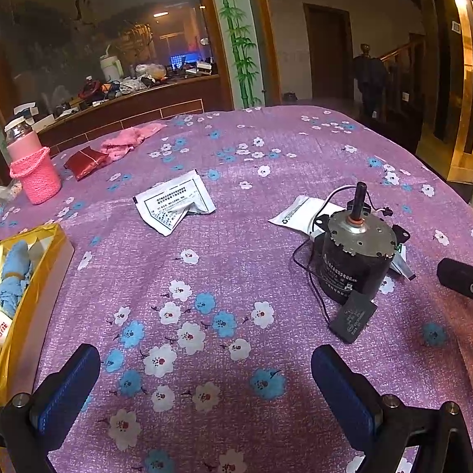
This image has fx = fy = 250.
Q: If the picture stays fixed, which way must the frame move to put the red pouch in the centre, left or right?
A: left
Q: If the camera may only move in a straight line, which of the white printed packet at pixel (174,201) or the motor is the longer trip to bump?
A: the white printed packet
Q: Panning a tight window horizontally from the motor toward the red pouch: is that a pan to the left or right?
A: left
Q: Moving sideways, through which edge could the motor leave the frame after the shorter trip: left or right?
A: right
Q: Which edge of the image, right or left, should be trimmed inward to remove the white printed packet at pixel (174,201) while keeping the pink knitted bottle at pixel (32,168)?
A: right
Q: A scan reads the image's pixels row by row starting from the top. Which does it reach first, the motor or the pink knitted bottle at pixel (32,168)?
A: the pink knitted bottle
